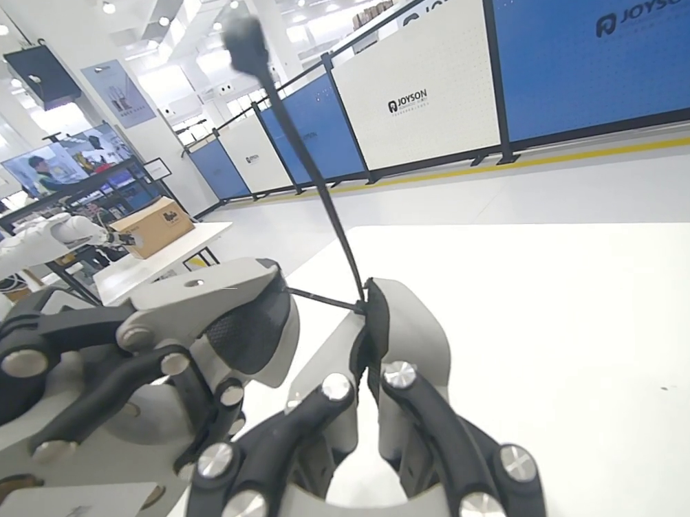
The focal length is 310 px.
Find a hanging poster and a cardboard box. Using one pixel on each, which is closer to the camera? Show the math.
Hanging poster: at (119, 94), depth ≈ 414.0 cm
Cardboard box: at (153, 227), depth ≈ 144.5 cm
Depths: 144.5 < 414.0
Answer: cardboard box
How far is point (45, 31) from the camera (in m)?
3.615
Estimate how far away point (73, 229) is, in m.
1.028
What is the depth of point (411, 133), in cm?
259.1
